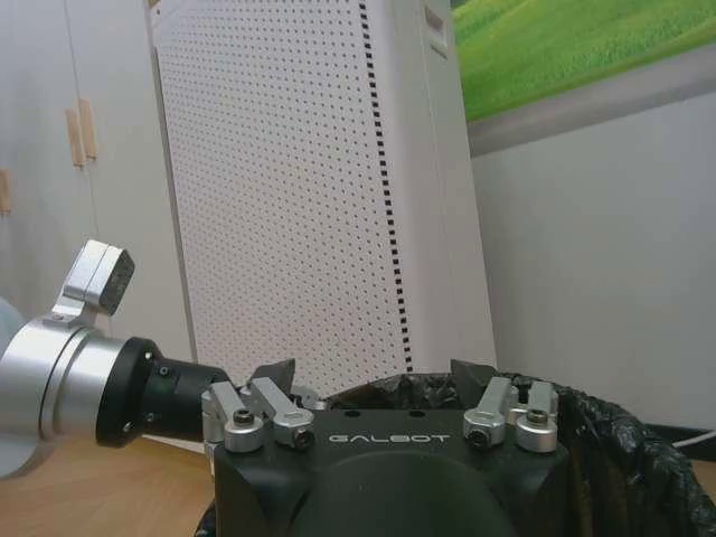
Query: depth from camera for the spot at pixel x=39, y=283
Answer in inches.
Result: Around 58.5 in.
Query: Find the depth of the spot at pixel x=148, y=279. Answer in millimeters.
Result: Around 1057 mm.
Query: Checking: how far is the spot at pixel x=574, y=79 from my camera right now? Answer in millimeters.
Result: Around 879 mm.
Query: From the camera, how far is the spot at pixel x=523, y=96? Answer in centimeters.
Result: Around 94.3 cm.
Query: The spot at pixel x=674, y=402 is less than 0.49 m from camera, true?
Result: Nope.
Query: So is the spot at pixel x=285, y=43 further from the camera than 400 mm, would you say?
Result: Yep.
